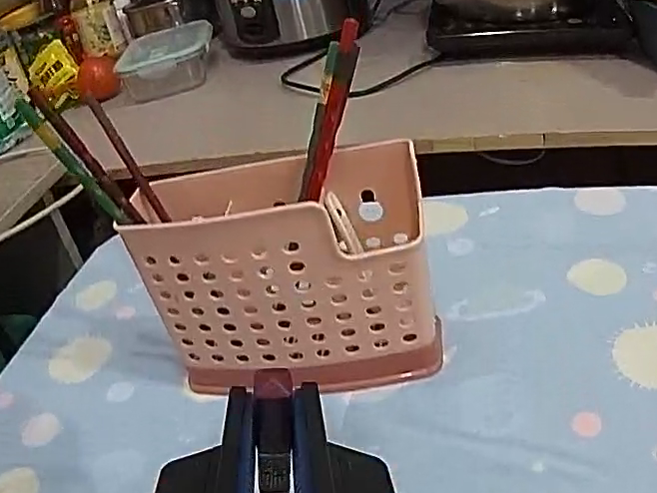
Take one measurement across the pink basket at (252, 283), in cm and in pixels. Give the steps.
Physical size ≈ 17.8 cm
Edges: (154, 302), (425, 254)
Apparent size = sqrt((425 - 154)^2 + (302 - 254)^2) = 275 px
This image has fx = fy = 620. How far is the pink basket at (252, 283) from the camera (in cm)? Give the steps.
Distance = focal length * physical size / apparent size = 620 * 17.8 / 275 = 40.1 cm
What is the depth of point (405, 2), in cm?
107.1
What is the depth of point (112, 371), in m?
0.492
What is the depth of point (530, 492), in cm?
30.6
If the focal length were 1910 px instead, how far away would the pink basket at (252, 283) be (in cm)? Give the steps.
Distance = focal length * physical size / apparent size = 1910 * 17.8 / 275 = 123.6 cm
